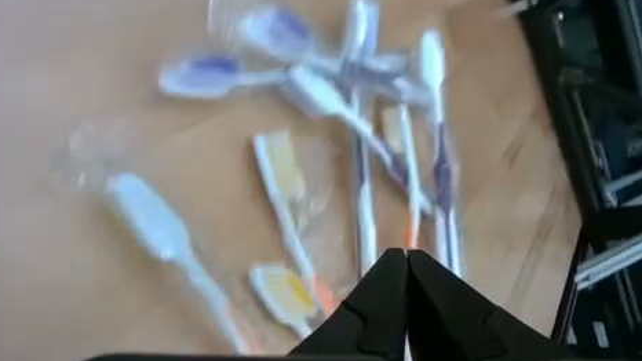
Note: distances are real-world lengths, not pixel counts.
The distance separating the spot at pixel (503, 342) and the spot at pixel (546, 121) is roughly 53cm.
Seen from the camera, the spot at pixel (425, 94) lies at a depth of 26cm.
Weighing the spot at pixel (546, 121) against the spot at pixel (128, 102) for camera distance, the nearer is the spot at pixel (128, 102).
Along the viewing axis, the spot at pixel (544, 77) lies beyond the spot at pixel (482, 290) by 19cm.
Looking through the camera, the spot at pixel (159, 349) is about 15cm away.
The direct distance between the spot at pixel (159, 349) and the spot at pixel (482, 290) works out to 25cm.
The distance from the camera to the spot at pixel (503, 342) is 6cm.
